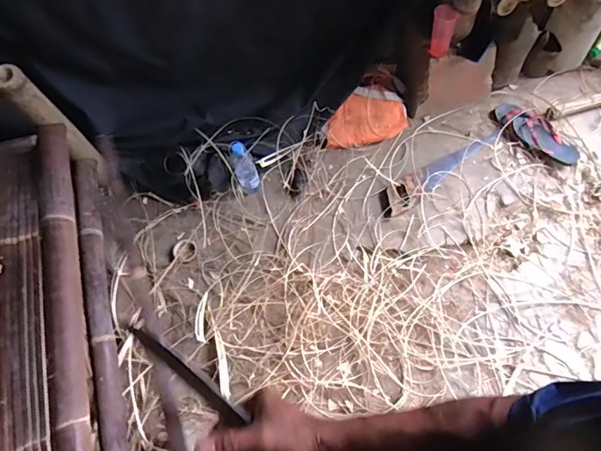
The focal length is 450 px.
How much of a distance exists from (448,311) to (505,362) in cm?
22.3

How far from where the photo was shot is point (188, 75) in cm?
147.5

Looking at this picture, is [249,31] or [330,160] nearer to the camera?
[249,31]

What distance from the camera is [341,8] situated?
1430 mm

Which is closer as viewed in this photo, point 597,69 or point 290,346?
point 290,346

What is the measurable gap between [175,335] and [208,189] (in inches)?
18.55

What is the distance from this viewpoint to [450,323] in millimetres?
1320

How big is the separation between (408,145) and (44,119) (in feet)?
3.58

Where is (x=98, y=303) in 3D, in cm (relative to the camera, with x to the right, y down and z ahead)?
(-54.6, 21.8, 131.4)

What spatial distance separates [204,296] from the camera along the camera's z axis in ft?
4.74

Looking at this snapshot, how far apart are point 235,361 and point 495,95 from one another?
128.6 centimetres

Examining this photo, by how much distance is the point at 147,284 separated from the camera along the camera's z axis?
4.856 feet

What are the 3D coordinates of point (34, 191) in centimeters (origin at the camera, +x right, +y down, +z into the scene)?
(-69.3, -8.7, 130.0)

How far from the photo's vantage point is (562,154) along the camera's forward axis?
1.48 m

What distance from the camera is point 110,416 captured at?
1197 millimetres

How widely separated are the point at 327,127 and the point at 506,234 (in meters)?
0.72

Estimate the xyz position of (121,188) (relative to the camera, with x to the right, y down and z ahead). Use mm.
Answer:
(-586, -121, 1607)

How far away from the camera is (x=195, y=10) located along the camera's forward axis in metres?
1.30

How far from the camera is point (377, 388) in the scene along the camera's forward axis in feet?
4.13

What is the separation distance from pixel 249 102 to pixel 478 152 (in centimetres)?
81.2

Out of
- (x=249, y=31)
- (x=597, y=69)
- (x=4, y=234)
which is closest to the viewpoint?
(x=4, y=234)

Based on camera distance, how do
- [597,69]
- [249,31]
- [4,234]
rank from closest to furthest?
[4,234], [249,31], [597,69]
